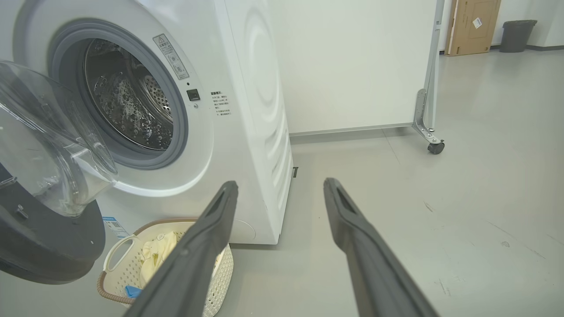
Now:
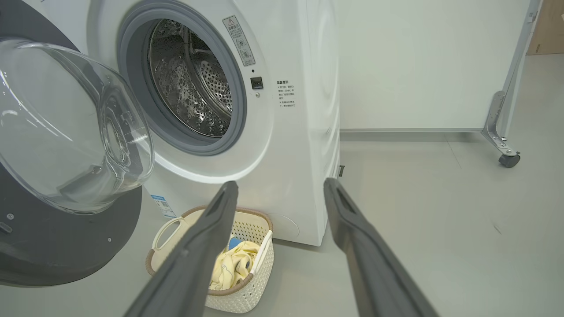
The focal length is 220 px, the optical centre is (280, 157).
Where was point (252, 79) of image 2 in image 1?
[188, 91]
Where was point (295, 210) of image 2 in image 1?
[247, 212]
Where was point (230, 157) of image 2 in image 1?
[178, 169]
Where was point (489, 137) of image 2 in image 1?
[418, 129]
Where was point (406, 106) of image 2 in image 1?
[347, 108]
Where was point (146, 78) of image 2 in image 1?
[83, 96]
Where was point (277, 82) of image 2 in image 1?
[211, 93]
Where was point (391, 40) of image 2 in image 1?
[326, 50]
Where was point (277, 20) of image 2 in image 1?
[203, 38]
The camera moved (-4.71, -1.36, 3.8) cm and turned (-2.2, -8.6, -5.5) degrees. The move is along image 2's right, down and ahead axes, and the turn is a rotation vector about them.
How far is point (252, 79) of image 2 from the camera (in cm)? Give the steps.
Match in image 1: (188, 91)
Lens distortion: small
With the camera's turn undone = (188, 91) rotated by (2.2, 8.6, 5.5) degrees = (231, 78)
Disparity in x = 231 - 252 = -21 px
Pixels from centre = 231 - 280 = -49 px
Depth = (focal length × move right - pixels from centre × move ahead) / disparity = (220 × (-4.71) - (-49) × 3.8) / (-21) = (-1036.2 - (-186.2)) / (-21) = -850 / (-21) = 40.5 cm
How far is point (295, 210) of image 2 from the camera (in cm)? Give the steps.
Match in image 1: (247, 212)
Lens distortion: small
With the camera's turn undone = (247, 212) rotated by (2.2, 8.6, 5.5) degrees = (276, 201)
Disparity in x = 276 - 295 = -19 px
Pixels from centre = 276 - 280 = -4 px
Depth = (focal length × move right - pixels from centre × move ahead) / disparity = (220 × (-4.71) - (-4) × 3.8) / (-19) = (-1036.2 - (-15.2)) / (-19) = -1021 / (-19) = 53.7 cm
